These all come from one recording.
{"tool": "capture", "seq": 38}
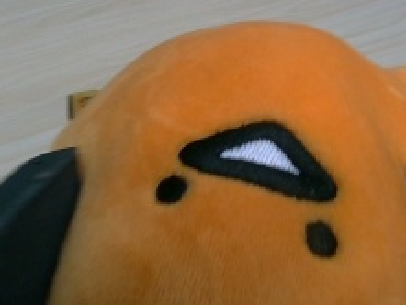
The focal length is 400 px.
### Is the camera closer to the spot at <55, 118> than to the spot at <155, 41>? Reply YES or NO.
YES

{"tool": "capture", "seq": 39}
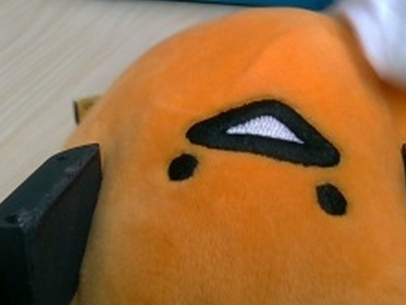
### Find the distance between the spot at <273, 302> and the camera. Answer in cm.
6.7

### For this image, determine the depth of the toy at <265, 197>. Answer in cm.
7.6

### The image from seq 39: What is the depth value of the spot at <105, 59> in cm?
26.1

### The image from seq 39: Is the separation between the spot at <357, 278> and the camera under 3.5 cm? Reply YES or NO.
NO

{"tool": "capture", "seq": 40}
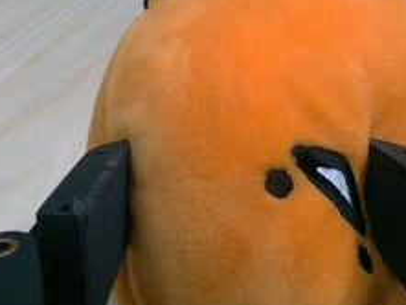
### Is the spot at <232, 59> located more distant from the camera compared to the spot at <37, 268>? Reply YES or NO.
YES

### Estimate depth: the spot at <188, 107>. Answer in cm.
8.2

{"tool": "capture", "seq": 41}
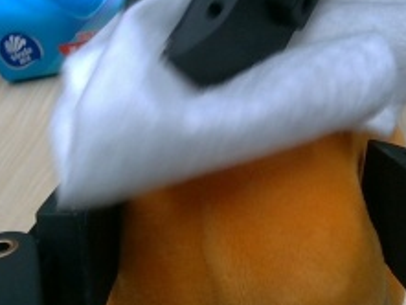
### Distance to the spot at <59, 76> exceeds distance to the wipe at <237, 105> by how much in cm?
26.0

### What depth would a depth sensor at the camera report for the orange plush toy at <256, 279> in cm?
7.0

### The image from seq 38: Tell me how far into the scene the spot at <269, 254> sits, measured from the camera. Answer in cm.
7.5

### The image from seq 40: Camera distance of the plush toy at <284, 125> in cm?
8.0

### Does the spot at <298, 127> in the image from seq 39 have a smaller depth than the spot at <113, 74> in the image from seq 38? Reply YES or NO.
YES

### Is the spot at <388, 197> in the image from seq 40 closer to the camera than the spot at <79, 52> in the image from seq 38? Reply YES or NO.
YES

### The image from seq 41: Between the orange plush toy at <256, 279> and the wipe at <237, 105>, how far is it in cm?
3.1

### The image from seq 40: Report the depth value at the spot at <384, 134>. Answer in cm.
9.1

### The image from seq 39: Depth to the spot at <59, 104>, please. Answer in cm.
23.3

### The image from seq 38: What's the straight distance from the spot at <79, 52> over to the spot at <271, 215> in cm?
23.1

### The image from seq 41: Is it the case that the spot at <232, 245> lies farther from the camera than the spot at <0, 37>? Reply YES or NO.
NO

